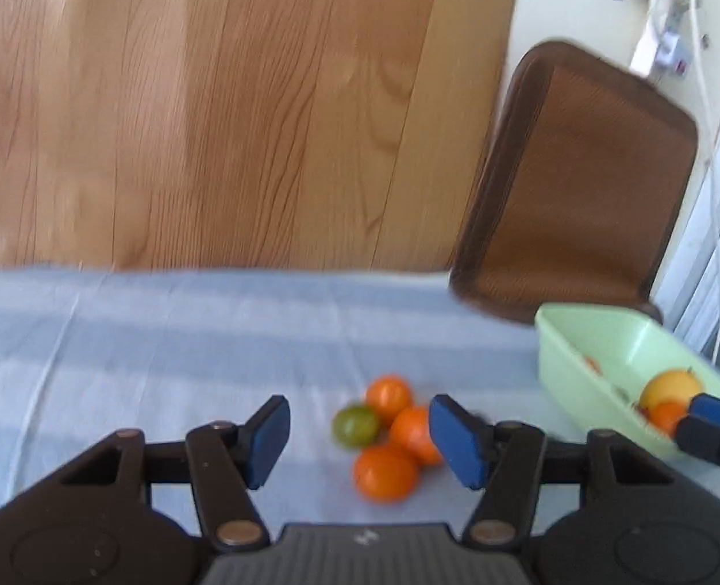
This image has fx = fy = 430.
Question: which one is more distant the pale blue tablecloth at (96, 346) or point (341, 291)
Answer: Point (341, 291) sits farther back.

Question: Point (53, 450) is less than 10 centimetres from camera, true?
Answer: nope

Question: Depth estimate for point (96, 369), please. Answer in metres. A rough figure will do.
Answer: The depth is 0.24 metres.

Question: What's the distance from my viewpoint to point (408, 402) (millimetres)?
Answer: Roughly 236 millimetres from the viewpoint.

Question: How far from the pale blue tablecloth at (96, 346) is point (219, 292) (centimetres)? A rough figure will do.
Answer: Around 13 centimetres, point to point.

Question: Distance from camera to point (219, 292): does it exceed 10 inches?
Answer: yep

